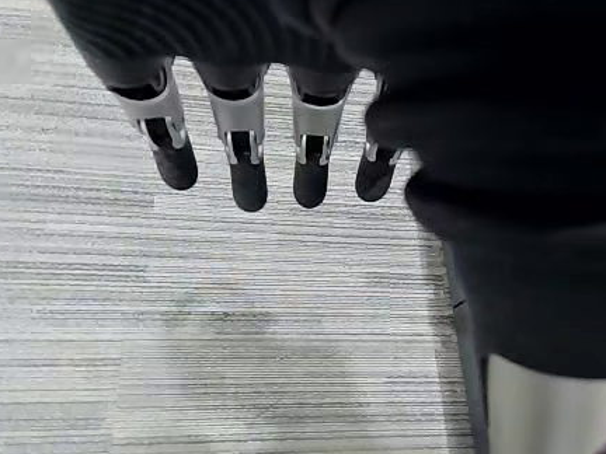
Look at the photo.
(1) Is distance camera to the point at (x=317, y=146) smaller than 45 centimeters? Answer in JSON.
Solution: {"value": true}
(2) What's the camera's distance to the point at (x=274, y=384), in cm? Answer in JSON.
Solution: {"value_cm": 52.8}
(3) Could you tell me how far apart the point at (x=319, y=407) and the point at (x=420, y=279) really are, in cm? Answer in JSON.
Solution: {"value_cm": 22.5}
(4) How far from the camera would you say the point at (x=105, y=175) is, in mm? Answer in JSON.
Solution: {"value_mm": 618}
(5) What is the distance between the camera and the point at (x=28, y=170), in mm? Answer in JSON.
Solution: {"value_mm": 608}
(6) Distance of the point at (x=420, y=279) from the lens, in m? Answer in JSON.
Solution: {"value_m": 0.611}
